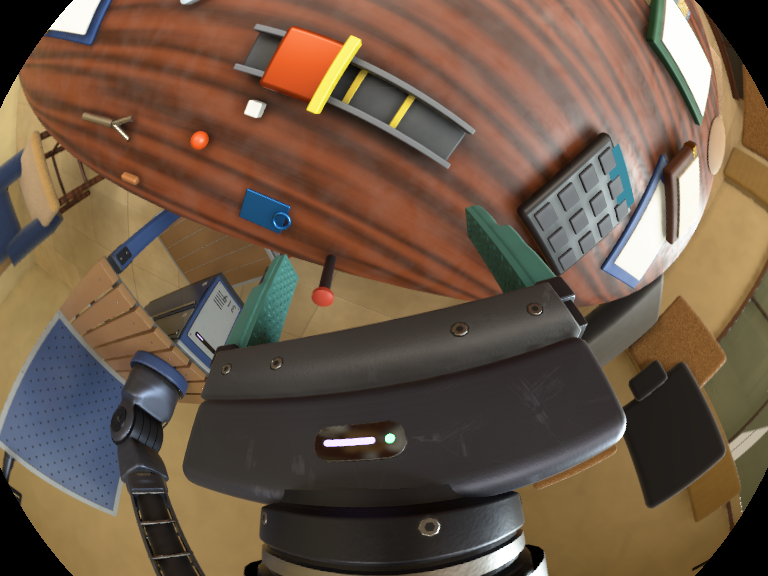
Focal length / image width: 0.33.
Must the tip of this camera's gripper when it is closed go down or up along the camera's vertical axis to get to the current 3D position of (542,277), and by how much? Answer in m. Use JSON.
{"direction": "down", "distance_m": 0.023}

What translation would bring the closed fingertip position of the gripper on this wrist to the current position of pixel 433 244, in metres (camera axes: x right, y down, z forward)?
(0.079, -0.038, 0.222)

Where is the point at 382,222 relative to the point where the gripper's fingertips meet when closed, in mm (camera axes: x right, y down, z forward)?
(3, -64, 197)

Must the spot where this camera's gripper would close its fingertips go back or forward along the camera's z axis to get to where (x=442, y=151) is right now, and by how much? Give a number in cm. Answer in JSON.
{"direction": "forward", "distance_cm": 12.1}

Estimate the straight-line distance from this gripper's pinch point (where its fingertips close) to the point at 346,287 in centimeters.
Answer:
130.6

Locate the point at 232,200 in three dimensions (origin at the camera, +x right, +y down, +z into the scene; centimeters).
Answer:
(-21.6, -12.5, 30.6)

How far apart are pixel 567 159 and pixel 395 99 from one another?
0.268 meters

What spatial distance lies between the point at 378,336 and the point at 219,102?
35.7cm

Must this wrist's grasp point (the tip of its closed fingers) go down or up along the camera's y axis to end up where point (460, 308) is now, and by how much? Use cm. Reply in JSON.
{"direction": "down", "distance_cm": 3.2}

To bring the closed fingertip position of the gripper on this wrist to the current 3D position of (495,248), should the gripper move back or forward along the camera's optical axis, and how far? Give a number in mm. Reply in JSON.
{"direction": "back", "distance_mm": 46}

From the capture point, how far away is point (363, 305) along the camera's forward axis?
5.028 feet

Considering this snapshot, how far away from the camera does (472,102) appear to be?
9.55 inches

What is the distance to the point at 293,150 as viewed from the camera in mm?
274

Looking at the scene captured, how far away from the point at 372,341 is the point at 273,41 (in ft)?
1.079

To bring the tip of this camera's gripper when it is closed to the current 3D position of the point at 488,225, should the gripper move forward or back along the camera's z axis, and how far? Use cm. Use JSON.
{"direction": "back", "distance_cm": 3.5}

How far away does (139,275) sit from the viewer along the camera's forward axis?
1268 millimetres

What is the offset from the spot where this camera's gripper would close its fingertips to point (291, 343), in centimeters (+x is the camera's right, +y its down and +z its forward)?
(-2.2, 4.3, -8.0)

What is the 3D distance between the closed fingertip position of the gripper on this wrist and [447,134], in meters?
0.204

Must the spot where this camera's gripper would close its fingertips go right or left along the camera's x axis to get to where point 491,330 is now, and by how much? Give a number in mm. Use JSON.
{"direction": "right", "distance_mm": 31}

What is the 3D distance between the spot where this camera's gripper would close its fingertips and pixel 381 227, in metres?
0.210
